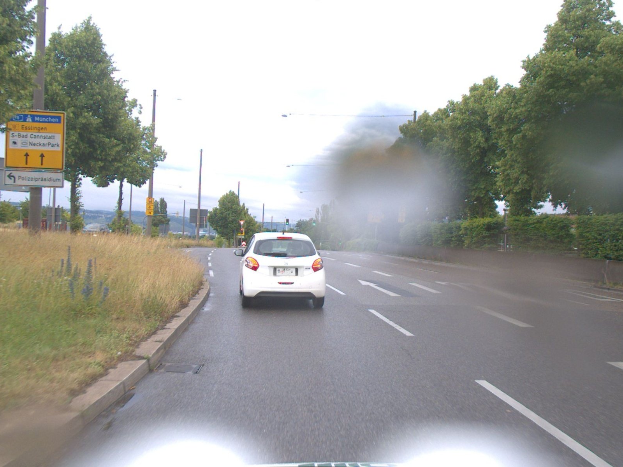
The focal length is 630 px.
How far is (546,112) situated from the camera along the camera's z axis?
28403mm

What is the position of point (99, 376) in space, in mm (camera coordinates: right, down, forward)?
(-2015, 1291, 5991)

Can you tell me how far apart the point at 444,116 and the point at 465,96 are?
1.80 metres

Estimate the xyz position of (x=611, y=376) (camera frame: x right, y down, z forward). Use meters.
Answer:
(3.38, 1.53, 7.06)

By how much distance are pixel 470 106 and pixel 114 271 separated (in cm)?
2973

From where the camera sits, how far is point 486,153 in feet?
130

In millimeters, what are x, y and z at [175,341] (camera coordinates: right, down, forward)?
(-1828, 1383, 8485)

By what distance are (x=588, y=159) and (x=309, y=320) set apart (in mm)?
19876

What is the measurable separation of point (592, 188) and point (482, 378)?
24.0 meters

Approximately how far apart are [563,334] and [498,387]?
467 cm

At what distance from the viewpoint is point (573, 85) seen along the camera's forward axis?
1103 inches

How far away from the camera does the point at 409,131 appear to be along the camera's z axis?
49628 millimetres

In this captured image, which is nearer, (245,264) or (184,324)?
(184,324)

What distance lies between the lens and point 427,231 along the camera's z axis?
4252 cm

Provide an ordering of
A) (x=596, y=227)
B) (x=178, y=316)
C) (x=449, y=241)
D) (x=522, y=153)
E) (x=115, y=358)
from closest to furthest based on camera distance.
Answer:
1. (x=115, y=358)
2. (x=178, y=316)
3. (x=596, y=227)
4. (x=522, y=153)
5. (x=449, y=241)

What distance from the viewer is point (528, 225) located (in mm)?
29075

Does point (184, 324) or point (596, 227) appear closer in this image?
point (184, 324)

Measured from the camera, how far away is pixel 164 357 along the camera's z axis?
24.8 ft

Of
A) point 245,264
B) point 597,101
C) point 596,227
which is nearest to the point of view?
point 245,264

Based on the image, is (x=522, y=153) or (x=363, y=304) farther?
(x=522, y=153)

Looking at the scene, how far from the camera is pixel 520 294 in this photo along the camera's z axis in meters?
17.6

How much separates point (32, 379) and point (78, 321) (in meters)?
3.03

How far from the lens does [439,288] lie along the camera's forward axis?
60.4ft
